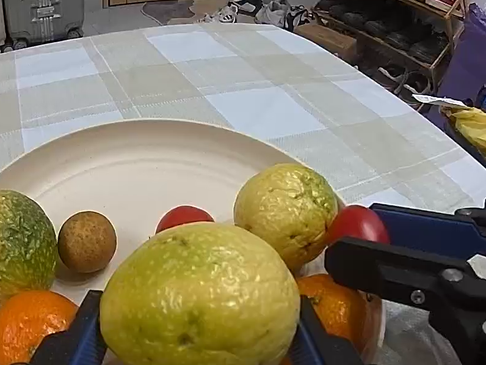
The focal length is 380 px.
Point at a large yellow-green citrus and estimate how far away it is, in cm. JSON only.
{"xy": [199, 272], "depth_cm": 9.3}
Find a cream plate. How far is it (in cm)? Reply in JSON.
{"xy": [145, 162], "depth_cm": 26.8}
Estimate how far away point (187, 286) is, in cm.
9.2
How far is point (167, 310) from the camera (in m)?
0.090
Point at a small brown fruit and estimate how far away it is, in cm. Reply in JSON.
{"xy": [87, 242], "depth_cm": 18.8}
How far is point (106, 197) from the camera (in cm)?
24.4
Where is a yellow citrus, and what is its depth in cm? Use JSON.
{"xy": [286, 214], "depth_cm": 18.5}
